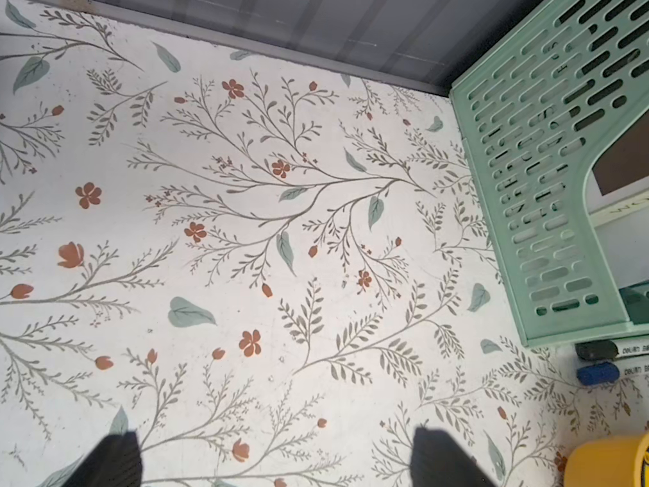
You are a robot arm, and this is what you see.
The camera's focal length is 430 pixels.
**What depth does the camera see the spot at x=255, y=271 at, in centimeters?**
Roughly 30 cm.

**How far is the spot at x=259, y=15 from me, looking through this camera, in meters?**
Its depth is about 0.37 m.

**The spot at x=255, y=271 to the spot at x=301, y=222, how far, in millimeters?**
Looks like 56 mm.

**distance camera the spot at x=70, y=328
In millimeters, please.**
Its depth is about 236 mm.

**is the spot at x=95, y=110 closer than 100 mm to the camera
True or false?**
false

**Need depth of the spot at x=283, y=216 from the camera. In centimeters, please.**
About 33 cm from the camera.

